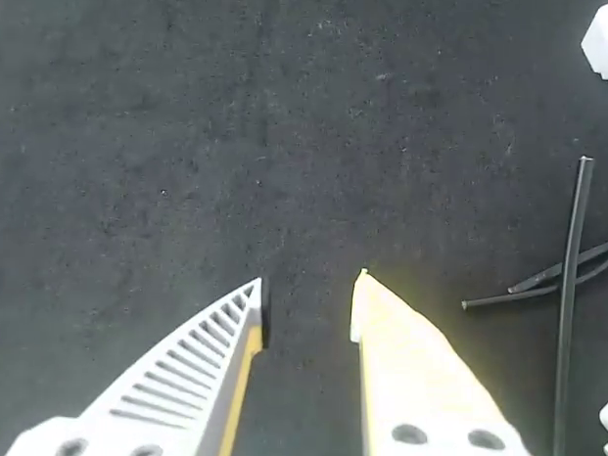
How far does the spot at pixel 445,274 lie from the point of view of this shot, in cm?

I'd say 19.1 centimeters.

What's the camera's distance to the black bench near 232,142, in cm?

It's about 21.4 centimeters away.

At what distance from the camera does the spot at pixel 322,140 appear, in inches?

Depth: 8.4 inches.

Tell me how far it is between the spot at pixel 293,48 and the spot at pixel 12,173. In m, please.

Somewhere around 0.153 meters.

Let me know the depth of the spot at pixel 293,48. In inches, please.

Its depth is about 9.1 inches.

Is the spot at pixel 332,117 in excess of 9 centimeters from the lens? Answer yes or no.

yes

